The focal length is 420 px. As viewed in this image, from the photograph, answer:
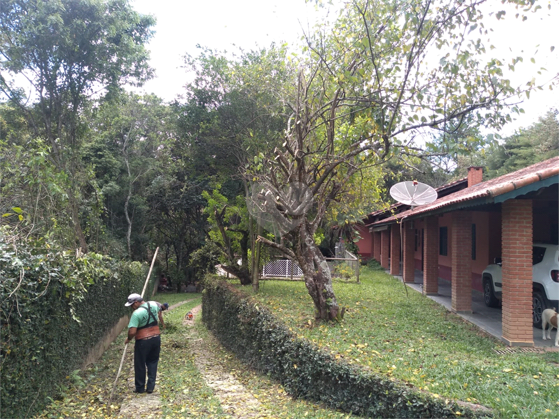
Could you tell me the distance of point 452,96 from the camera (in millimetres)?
8047

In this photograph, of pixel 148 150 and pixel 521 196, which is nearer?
pixel 521 196

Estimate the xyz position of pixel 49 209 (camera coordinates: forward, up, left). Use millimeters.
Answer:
(9641, 6, 5286)

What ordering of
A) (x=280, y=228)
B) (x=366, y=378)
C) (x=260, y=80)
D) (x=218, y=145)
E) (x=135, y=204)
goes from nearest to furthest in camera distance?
(x=366, y=378) → (x=280, y=228) → (x=260, y=80) → (x=218, y=145) → (x=135, y=204)

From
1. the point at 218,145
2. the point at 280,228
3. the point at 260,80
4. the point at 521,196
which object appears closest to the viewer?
the point at 521,196

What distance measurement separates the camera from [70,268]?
19.0 feet

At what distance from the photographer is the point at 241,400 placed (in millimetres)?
6461

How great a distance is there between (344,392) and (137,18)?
45.1ft

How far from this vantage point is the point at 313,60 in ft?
32.4

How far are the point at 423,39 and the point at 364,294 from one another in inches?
304

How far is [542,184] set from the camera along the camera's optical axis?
6.42m

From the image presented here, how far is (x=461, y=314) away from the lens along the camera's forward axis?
9.90 m

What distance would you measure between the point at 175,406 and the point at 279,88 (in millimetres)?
8176

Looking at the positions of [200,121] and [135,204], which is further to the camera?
[135,204]

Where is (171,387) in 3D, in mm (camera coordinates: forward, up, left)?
(7430, -3163, 1923)

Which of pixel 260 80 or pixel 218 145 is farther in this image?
pixel 218 145

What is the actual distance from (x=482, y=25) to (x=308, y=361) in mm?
6384

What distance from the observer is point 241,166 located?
14375 millimetres

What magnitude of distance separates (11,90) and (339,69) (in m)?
10.9

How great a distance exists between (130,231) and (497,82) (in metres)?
21.4

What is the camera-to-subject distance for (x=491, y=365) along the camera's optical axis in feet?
18.2

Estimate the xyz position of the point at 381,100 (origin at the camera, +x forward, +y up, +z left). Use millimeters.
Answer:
(8055, 2095, -1969)

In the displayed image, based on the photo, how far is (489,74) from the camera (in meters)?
7.77
